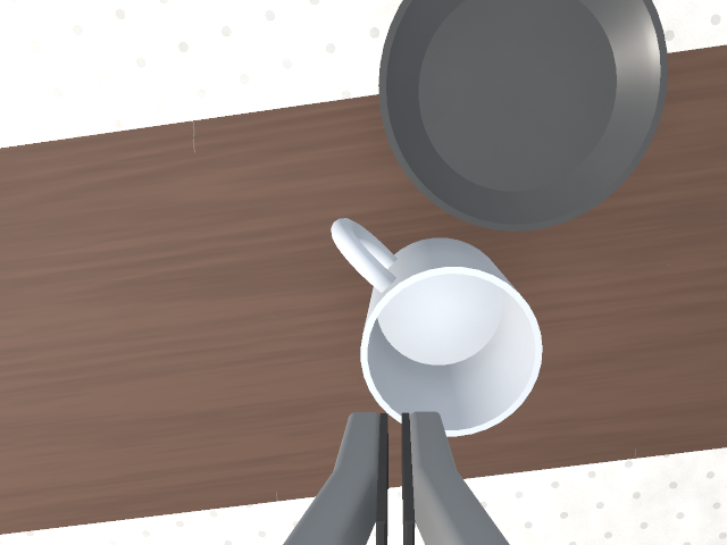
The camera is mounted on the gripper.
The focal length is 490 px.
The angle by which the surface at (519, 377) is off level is 90°.
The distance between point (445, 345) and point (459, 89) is 0.143 m.
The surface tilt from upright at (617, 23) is 56°.
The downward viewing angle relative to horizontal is 76°.
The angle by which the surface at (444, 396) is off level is 90°.
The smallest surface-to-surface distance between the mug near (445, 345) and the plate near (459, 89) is 0.012 m.
